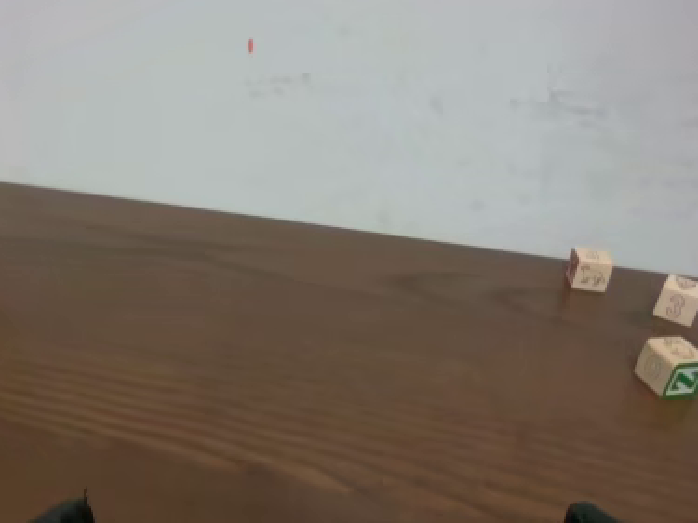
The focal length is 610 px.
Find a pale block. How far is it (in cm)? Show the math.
Pixel: (682, 296)
Edges: (672, 321), (687, 280)
Size in pixels = sqrt((687 - 672)^2 + (321 - 280)^2) = 44 px
True size ≈ 3.6 cm
Distance = focal length * true size / size in pixels = 610 * 3.6 / 44 = 49.9 cm
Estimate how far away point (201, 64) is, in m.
0.570
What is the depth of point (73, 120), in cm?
62.8
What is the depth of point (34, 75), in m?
0.611
